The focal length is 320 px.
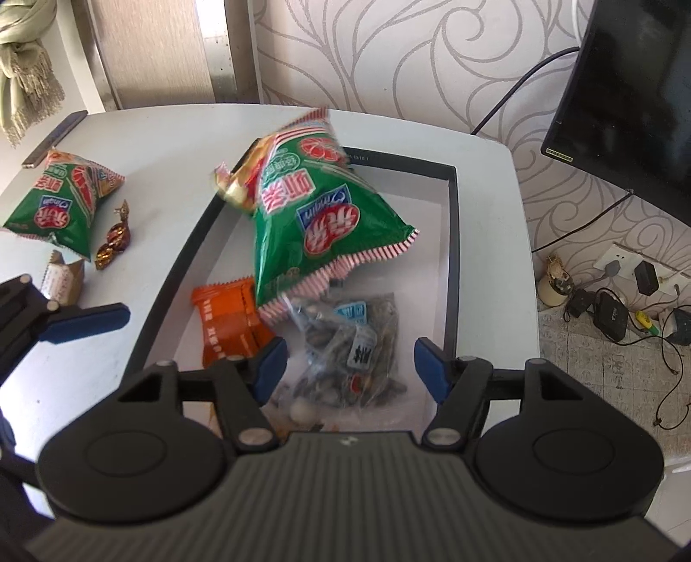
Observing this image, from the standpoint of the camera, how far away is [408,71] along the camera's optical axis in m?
0.394

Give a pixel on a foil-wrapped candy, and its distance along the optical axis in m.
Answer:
[115,242], 0.225 m

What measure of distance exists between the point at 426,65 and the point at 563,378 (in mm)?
444

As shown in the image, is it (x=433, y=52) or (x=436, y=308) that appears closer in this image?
(x=436, y=308)

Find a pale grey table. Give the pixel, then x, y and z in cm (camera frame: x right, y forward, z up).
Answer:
(182, 143), at (-20.3, 32.6, 14.9)

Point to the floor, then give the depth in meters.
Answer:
(587,360), 0.551 meters

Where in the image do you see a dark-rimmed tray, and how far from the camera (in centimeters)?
[454, 242], 20.4 centimeters

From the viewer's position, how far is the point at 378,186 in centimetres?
26.1

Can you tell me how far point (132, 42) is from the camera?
0.356 meters

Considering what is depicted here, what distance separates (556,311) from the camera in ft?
2.031

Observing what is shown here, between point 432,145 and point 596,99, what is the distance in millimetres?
226

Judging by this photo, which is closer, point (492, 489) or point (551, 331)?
point (492, 489)

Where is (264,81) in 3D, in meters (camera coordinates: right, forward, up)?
(-0.145, 0.462, 0.312)

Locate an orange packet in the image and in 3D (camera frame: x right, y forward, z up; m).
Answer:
(227, 320), at (-0.073, 0.177, -0.031)

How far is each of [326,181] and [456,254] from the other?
9.2 cm

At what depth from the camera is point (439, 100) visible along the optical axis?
1.376 feet

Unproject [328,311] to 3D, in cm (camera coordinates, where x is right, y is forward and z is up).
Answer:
(-1.2, 17.4, -2.4)

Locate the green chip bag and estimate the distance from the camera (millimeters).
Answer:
(315, 216), 180 millimeters

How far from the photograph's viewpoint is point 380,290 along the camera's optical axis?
218mm

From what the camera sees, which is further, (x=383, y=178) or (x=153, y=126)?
(x=153, y=126)

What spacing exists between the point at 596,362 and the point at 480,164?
0.580 m

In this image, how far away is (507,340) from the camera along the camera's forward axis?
0.203 m

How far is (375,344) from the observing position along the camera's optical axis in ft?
0.571
